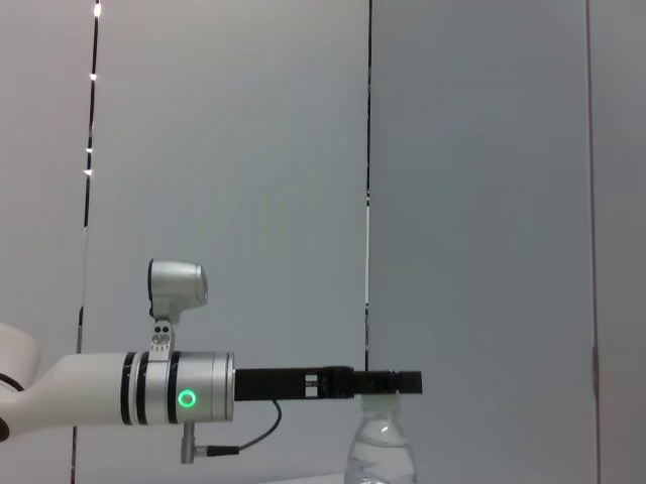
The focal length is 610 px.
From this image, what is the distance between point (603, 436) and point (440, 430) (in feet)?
0.78

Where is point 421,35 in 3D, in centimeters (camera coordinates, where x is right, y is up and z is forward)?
(12.6, 28.6, 84.5)

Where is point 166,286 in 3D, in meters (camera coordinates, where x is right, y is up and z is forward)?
(-0.121, -0.032, 0.451)

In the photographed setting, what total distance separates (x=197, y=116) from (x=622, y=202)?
0.55 metres

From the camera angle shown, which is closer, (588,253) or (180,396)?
(180,396)

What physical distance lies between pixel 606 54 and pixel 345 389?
40.1 centimetres

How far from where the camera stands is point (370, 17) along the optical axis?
0.96 m

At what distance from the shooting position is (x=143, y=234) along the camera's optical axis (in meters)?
0.81

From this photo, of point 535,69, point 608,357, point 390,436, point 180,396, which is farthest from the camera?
point 535,69

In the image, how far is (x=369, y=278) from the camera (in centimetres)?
93.2

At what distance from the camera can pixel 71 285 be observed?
772mm

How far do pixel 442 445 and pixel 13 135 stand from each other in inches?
25.61

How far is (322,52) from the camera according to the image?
0.93 meters

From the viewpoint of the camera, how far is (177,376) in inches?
17.20

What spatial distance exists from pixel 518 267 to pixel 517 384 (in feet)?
0.41

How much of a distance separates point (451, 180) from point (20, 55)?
0.56 metres

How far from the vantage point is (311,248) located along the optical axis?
0.90 metres

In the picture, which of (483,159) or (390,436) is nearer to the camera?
(390,436)

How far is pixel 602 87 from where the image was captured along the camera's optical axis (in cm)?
58.8

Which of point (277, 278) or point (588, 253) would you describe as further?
point (277, 278)

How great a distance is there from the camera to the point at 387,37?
92.3cm

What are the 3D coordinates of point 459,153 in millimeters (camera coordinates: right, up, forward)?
(162, 112, 763)

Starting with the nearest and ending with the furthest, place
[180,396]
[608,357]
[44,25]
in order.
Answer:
1. [180,396]
2. [608,357]
3. [44,25]
